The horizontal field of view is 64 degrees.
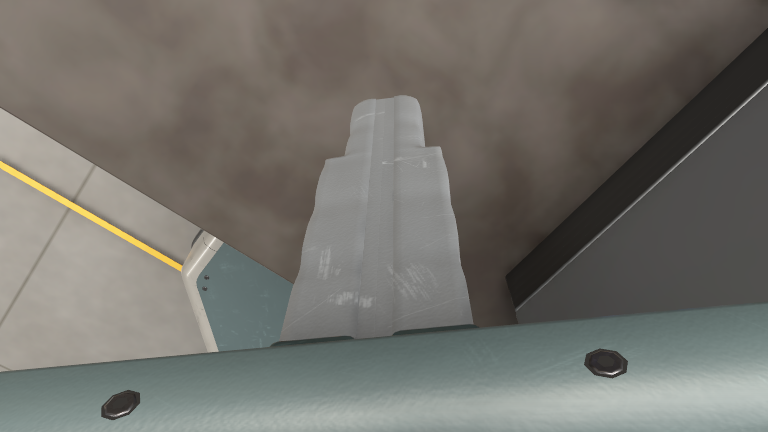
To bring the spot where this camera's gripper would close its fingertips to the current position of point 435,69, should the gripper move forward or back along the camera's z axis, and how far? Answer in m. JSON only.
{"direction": "forward", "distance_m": 0.090}

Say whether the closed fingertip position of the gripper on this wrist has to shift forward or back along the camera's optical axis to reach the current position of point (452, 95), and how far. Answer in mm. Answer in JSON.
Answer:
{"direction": "forward", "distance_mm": 96}

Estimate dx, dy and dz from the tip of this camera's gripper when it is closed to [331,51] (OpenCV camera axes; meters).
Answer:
(-0.027, -0.050, 0.086)

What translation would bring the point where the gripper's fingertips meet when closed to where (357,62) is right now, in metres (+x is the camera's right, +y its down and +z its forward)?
(-0.015, -0.045, 0.088)

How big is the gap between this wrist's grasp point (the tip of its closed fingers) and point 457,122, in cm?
11.0

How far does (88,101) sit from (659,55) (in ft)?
0.910

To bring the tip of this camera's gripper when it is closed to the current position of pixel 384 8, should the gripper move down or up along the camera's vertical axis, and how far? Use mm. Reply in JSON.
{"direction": "up", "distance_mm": 67}

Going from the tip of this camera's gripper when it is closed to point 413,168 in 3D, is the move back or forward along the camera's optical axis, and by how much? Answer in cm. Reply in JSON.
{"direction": "back", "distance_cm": 5.8}

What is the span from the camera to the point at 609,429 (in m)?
0.063

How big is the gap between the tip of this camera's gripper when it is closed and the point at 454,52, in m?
0.104

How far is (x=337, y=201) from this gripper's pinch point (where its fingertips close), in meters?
0.072

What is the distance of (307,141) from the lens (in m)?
0.314

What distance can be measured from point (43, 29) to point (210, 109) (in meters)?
0.082

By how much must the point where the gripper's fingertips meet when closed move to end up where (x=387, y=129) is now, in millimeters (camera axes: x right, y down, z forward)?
(-1, 4, -31)

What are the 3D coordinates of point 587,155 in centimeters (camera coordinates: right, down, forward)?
(10.5, -3.1, 31.7)

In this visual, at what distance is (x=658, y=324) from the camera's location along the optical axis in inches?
2.98

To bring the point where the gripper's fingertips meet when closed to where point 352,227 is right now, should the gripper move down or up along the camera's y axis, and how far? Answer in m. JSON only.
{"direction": "down", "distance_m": 0.031}

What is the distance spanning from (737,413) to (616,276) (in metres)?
0.222

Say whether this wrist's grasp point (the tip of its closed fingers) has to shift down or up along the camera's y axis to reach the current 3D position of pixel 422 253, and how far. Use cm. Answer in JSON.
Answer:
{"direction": "down", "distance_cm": 3.5}

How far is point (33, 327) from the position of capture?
4.546ft
